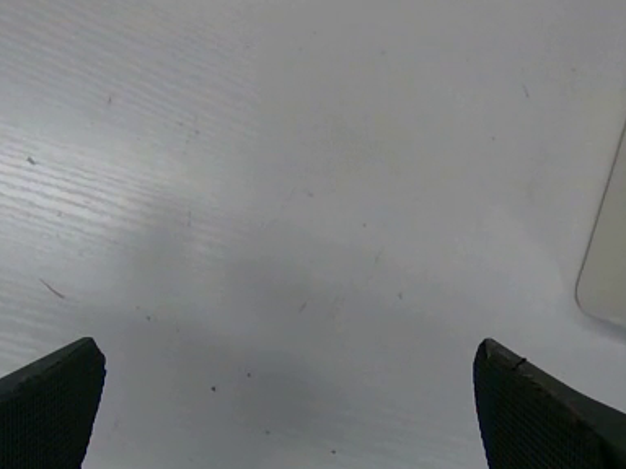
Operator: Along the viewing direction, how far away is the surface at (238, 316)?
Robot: around 0.303 metres
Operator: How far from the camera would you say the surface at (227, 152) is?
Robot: around 0.302 metres
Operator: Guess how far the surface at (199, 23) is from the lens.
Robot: around 0.299 metres
